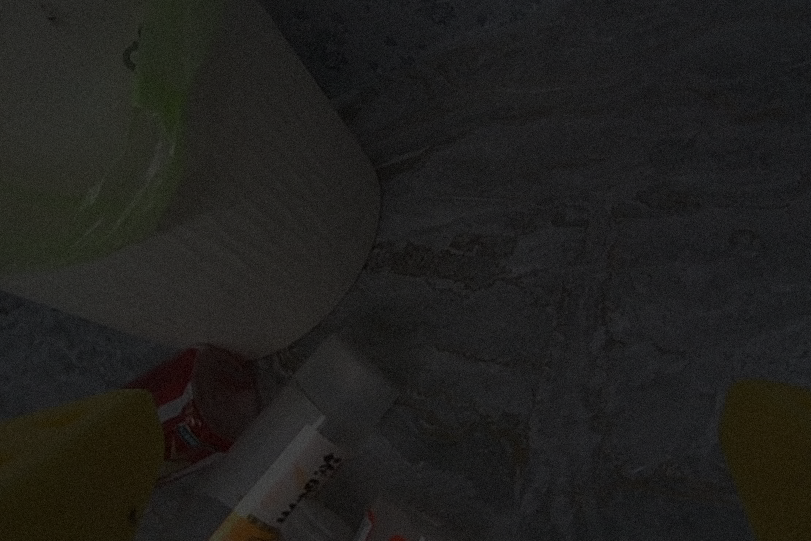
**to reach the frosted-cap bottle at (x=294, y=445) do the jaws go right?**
no

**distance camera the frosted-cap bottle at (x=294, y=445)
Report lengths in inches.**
12.6

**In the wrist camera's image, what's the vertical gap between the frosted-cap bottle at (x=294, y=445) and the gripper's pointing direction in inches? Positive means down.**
7.5

